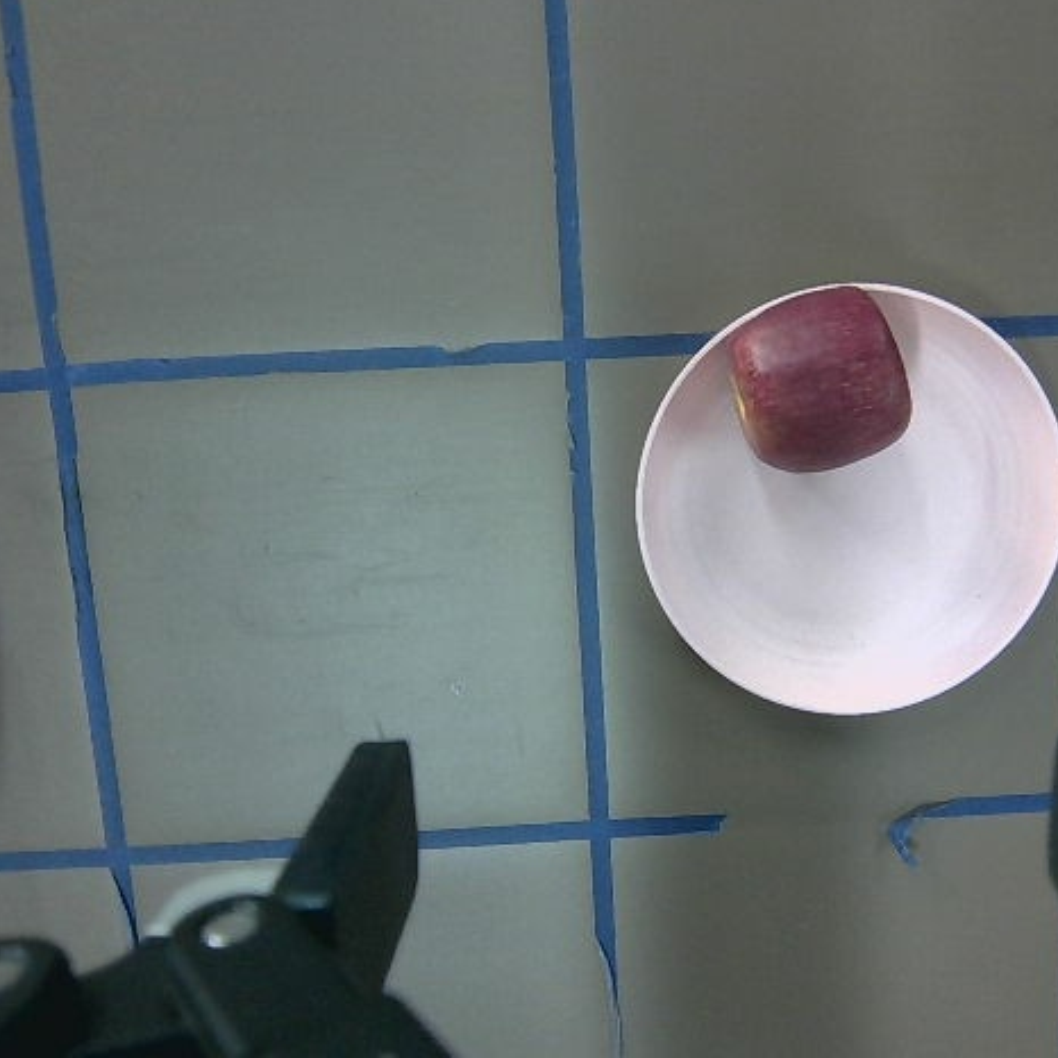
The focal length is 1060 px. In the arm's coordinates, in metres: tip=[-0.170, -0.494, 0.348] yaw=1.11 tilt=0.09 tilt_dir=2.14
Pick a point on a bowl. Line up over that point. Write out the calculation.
Bowl: pixel (845, 591)
Going straight down, the gripper lands at: (661, 505)
Gap right in the image ≈ 0.088 m
Gap up in the image ≈ -0.045 m
Image right, in the arm's axes = (cos(yaw), sin(yaw)) = (cos(1.11), sin(1.11)) = (0.445, 0.896)
Image up, in the arm's axes = (-sin(yaw), cos(yaw)) = (-0.896, 0.445)
Move = gap right * image right + gap up * image up = 0.088 * (0.445, 0.896) + (-0.045) * (-0.896, 0.445) = (0.079, 0.059) m
Goal = tip + move = (-0.170, -0.494) + (0.079, 0.059) = (-0.091, -0.435) m
Distance to move = sqrt(0.079^2 + 0.059^2) = 0.099 m
Lined up before moving (within 0.02 m)? 0.099 >= 0.02, so no
